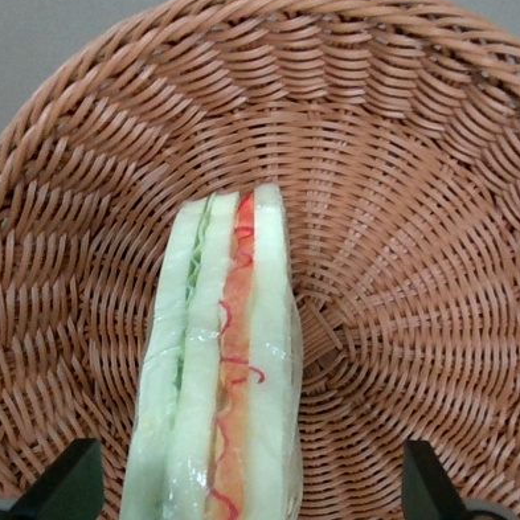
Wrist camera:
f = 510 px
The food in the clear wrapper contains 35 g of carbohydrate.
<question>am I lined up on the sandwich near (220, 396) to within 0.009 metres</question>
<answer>No.</answer>
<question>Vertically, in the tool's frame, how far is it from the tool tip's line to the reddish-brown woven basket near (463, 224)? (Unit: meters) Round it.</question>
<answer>The up/down move of the end effector in its own frame that lines it up with the reddish-brown woven basket near (463, 224) is 0.07 metres up.</answer>
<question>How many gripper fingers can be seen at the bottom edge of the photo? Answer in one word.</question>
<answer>Two</answer>
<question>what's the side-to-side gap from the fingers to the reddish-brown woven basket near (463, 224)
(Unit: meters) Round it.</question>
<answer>I need to move sideways to line up with the reddish-brown woven basket near (463, 224), and the move is 0.09 metres right.</answer>
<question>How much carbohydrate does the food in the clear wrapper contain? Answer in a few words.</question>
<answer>35 g</answer>
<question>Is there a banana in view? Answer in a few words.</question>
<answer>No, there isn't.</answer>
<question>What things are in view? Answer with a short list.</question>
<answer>A wrapped sandwich, a woven basket and two dark gripper fingers</answer>
